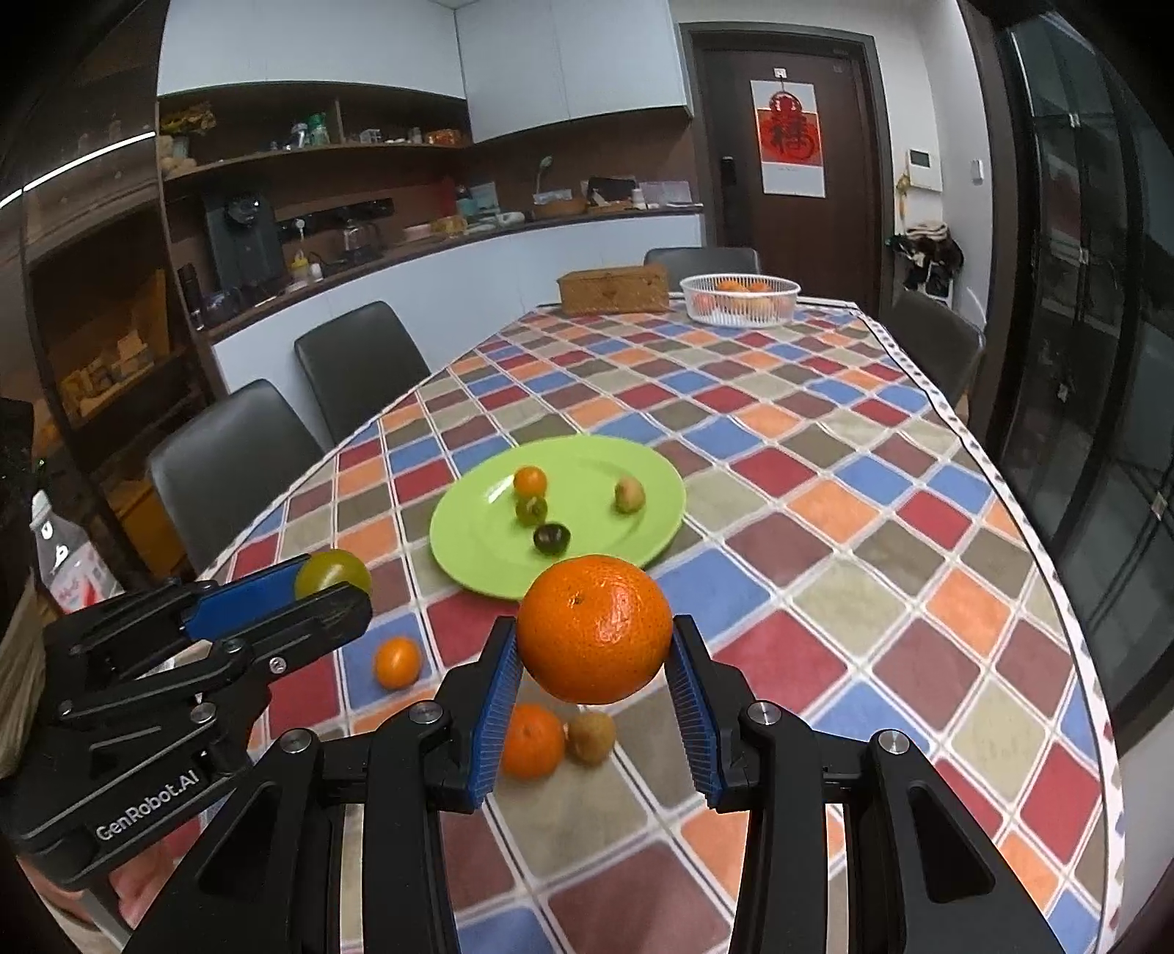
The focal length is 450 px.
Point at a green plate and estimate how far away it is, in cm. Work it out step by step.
Pixel: (483, 548)
Edges: (431, 546), (680, 478)
Apparent span = sqrt((680 - 431)^2 + (546 - 478)^2) = 258 px
Physical span ≈ 21.4 cm
Distance = focal length * physical span / apparent span = 450 * 21.4 / 258 = 37.3 cm
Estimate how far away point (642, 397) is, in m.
0.570
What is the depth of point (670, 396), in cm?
56.3
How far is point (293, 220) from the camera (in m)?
1.105
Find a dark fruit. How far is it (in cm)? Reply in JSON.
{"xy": [552, 538], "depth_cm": 33.3}
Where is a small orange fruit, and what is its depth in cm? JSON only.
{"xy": [397, 660], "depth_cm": 25.5}
